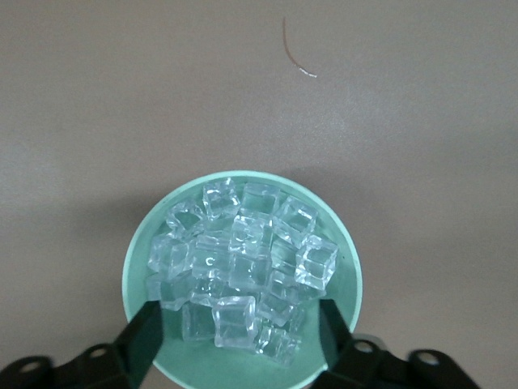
The green bowl near (138, 260) should sit in the middle of the final image. Trimming is not allowed, only adding canvas: which side, right or left?
Answer: left
Want the green bowl near (138, 260) farther from the image centre? Push it from which side, right or left?
Answer: right
